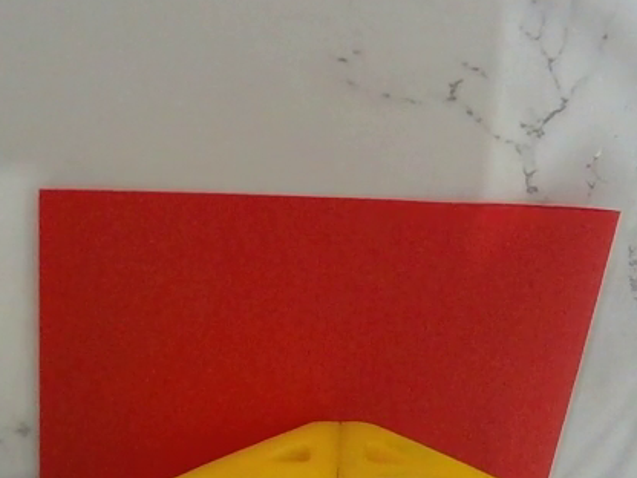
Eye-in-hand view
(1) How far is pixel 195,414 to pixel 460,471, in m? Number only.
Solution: 0.034
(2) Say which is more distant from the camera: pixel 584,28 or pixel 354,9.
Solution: pixel 584,28
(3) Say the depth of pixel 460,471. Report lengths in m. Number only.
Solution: 0.072
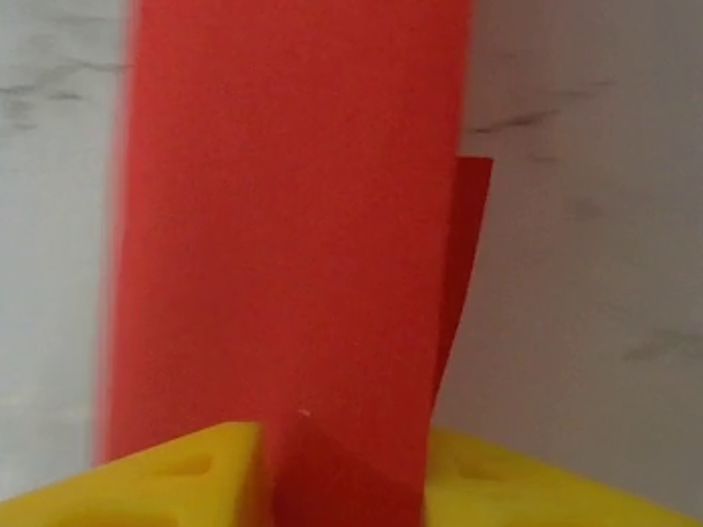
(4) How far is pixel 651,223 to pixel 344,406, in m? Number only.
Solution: 0.056
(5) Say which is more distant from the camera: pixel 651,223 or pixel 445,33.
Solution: pixel 651,223
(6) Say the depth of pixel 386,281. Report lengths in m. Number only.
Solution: 0.091
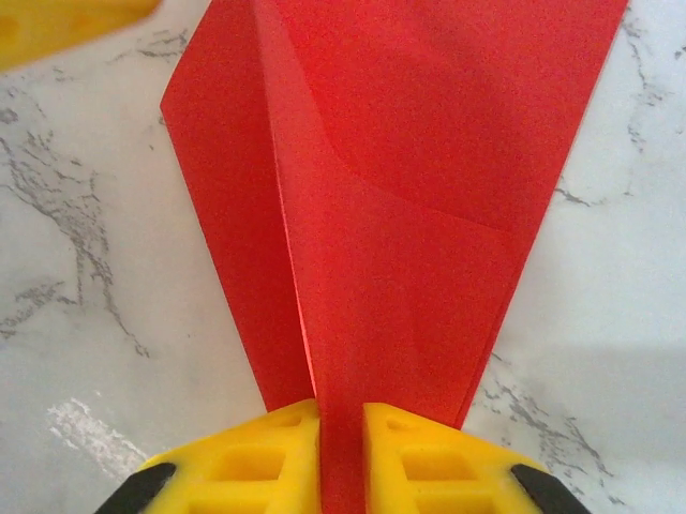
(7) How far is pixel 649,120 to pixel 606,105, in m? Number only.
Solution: 0.011
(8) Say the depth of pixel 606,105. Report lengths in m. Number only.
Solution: 0.103
